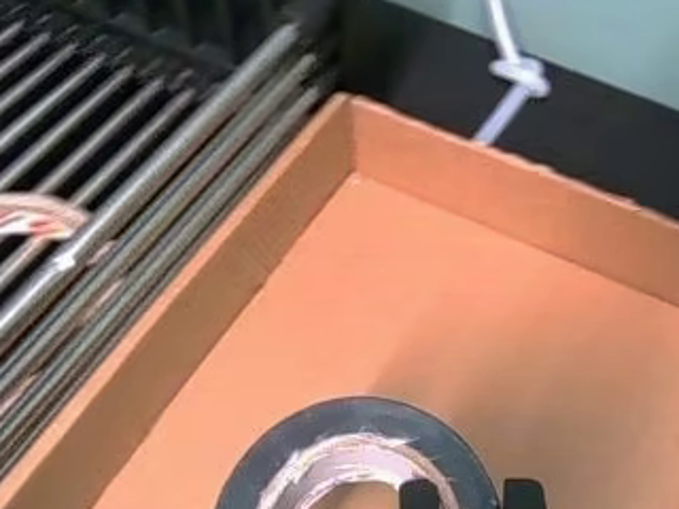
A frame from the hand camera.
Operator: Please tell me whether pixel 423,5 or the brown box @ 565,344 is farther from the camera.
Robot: Pixel 423,5
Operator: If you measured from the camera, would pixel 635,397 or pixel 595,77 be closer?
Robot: Pixel 635,397
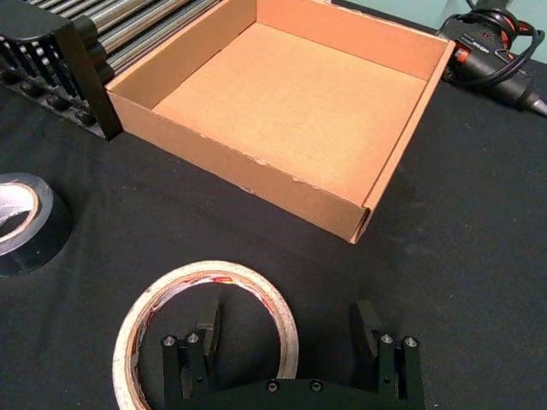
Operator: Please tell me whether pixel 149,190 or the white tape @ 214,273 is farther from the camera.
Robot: Pixel 149,190
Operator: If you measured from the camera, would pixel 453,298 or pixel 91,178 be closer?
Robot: Pixel 453,298
